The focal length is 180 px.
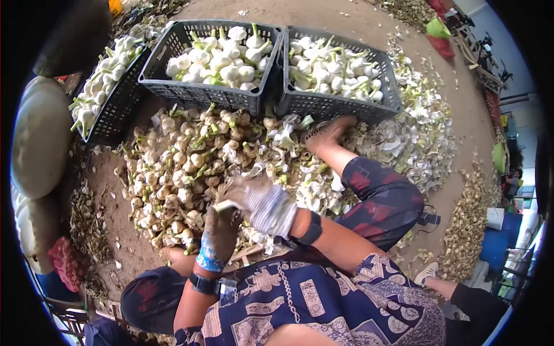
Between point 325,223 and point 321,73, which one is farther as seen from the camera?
point 321,73

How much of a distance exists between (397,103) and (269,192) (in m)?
0.571

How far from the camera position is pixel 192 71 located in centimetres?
45.0

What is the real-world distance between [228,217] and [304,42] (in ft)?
1.891

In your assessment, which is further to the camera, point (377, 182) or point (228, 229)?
point (377, 182)

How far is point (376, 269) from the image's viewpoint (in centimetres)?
24.4

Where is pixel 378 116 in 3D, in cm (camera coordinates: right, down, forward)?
(38.8, -23.1, 59.5)

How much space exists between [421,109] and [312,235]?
74.9cm

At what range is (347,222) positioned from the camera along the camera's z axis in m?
0.419

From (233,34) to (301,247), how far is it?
0.641 metres

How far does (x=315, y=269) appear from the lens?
0.285m

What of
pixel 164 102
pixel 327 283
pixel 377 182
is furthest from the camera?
pixel 164 102

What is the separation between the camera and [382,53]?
0.503 meters

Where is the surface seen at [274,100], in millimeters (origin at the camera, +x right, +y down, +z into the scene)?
(-22, -299, 665)

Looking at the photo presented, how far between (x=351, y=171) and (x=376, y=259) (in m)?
0.287

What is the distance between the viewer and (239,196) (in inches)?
11.52

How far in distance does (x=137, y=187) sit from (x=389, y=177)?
83.3 centimetres

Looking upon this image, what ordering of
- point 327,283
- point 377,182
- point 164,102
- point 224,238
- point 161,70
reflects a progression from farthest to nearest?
point 164,102 > point 161,70 > point 377,182 > point 224,238 > point 327,283

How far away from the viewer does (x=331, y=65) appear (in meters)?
0.477

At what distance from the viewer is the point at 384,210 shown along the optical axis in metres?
0.369

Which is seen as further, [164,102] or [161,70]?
[164,102]

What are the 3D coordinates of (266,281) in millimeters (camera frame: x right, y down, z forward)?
(-23, 193, 280)

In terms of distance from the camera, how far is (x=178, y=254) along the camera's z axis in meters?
0.552
